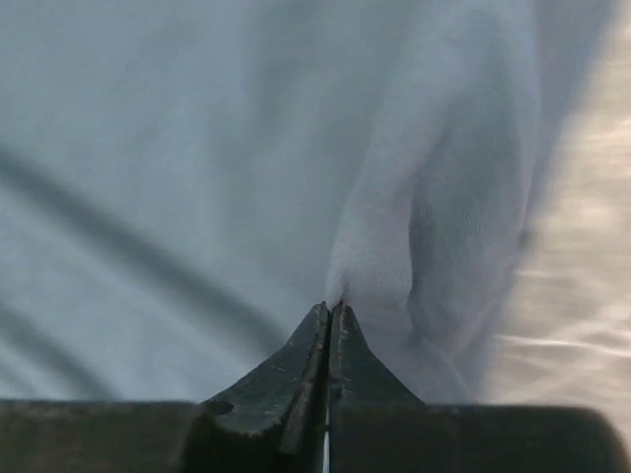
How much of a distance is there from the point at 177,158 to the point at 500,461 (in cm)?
19.6

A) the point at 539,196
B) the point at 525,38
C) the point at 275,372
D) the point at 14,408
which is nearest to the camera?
the point at 14,408

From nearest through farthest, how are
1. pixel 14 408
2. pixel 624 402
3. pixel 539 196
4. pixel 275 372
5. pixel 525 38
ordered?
pixel 14 408 → pixel 275 372 → pixel 525 38 → pixel 539 196 → pixel 624 402

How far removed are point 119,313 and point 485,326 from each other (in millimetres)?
169

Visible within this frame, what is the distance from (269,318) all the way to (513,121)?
134 millimetres

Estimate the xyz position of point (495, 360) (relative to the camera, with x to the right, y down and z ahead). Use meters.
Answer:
(0.086, 0.059, 0.230)

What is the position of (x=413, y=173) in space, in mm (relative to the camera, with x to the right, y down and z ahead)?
(40, -26, 202)

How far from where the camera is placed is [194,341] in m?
0.24

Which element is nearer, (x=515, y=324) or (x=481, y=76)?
(x=481, y=76)

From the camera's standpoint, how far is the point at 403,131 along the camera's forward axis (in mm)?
197

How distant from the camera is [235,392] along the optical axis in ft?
0.28

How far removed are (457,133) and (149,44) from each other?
0.12 meters

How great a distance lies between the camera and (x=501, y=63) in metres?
0.18

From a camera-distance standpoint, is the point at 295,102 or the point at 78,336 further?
the point at 78,336

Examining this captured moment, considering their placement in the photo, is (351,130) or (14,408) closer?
(14,408)

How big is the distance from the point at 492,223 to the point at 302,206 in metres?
0.08

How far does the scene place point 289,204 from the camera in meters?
0.21

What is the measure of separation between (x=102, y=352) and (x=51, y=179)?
0.08 meters

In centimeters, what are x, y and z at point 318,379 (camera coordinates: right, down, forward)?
(0.1, 2.7, 9.4)

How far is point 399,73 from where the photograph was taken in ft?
0.63

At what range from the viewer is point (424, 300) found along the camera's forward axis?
0.22 meters

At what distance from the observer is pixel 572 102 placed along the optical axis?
0.629 feet

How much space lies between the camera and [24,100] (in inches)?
8.06
